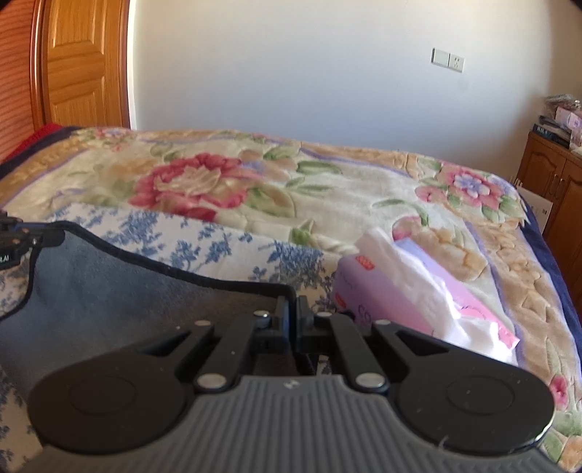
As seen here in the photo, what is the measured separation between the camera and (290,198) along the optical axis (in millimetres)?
466

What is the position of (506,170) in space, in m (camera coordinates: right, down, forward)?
(1.229, -0.389, 1.145)

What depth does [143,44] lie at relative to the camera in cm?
122.9

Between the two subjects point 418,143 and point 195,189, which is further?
point 418,143

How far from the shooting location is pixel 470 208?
0.494m

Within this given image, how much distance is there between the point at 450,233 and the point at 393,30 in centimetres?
117.7

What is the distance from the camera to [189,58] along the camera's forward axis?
1264 mm

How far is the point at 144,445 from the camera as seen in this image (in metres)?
0.032

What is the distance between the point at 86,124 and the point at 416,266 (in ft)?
5.980

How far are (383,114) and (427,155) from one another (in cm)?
32.0

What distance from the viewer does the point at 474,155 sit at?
3.872ft

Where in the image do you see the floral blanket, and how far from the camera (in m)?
[327,189], 0.504 m

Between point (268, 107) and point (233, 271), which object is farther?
point (268, 107)

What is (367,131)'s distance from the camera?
51.19 inches

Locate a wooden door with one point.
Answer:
(84, 65)

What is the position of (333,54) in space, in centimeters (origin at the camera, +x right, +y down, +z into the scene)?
(20.6, -92.7, 111.5)

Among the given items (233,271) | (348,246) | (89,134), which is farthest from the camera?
(89,134)

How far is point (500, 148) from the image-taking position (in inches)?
43.29

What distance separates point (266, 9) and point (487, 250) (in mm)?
1470
